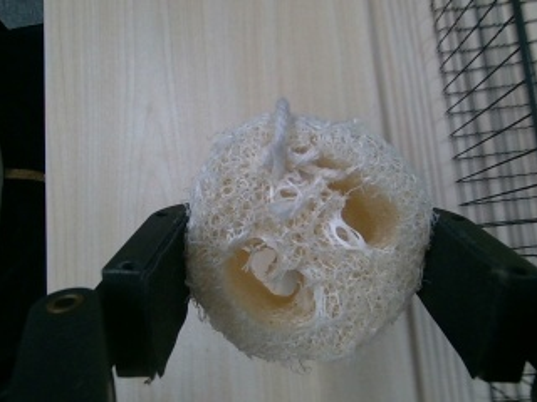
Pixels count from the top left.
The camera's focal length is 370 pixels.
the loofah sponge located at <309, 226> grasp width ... 57 mm
